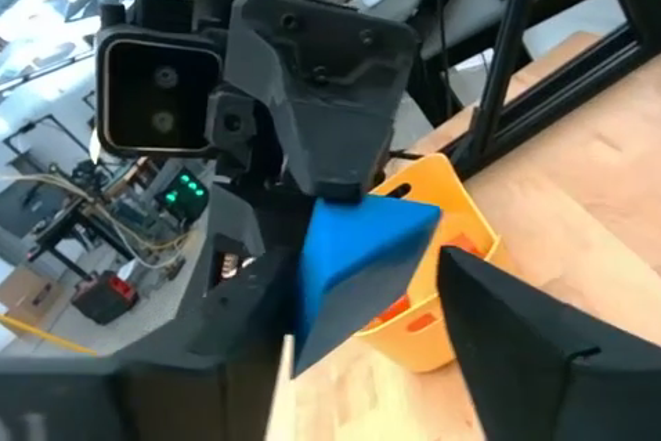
Query: How far apart are the fingertips and the blue block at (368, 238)? Answer in inches. Roughly is fine.
Result: Distance is 1 in.
